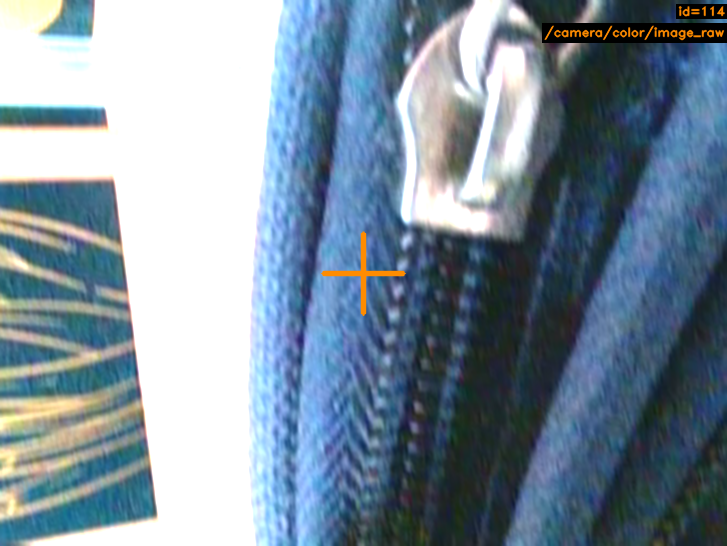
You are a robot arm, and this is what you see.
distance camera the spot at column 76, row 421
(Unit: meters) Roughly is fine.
Somewhere near 0.75 metres.
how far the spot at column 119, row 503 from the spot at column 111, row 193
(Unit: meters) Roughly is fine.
The distance is about 0.27 metres.
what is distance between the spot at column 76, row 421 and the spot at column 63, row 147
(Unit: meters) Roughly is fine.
Around 0.24 metres, point to point.
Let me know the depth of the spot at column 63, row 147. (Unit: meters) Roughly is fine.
Roughly 0.80 metres.
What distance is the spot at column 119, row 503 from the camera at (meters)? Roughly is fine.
0.74 metres.
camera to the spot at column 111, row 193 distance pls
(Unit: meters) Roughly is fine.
The spot at column 111, row 193 sits about 0.80 metres away.
